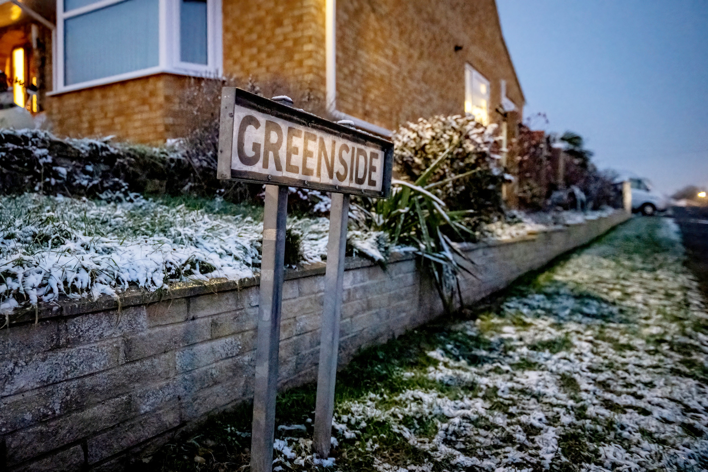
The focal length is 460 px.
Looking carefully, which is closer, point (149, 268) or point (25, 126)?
point (149, 268)

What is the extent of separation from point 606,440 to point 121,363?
2451 millimetres

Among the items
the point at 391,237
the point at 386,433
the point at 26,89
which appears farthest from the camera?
the point at 26,89

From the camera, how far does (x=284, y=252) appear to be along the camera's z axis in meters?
1.86

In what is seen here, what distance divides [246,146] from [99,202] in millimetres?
3088

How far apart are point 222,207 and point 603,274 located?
18.8 feet

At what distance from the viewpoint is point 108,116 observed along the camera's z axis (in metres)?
7.09

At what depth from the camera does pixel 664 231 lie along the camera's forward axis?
44.4 feet

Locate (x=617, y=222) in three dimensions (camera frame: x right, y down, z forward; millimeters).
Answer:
(9355, -490, 16391)

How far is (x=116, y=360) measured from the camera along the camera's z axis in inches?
73.3

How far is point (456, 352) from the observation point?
365cm

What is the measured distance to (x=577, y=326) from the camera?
14.6 feet

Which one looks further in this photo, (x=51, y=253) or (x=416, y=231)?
(x=416, y=231)

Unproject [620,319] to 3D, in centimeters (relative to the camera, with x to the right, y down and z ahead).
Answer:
(270, 85, 468)

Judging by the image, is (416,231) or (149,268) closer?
(149,268)

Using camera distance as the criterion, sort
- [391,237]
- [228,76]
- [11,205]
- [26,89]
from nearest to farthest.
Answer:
[11,205] < [391,237] < [228,76] < [26,89]

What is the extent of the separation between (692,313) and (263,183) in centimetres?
522

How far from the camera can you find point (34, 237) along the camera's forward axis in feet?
7.66

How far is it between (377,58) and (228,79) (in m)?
3.19

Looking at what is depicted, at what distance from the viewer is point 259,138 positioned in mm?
1584

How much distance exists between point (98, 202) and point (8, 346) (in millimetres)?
2697

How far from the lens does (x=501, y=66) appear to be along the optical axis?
14938mm

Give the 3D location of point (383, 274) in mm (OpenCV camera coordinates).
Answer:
(230, 302, 3607)
